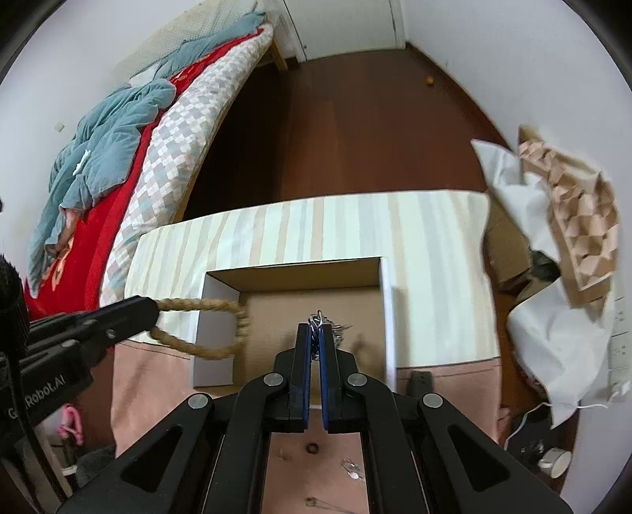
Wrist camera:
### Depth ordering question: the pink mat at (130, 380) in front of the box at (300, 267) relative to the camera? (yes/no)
no

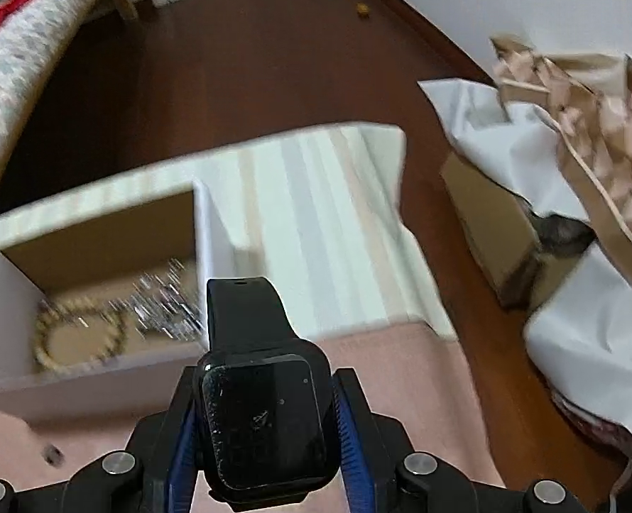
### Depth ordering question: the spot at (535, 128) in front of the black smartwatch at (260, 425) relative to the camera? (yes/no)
no

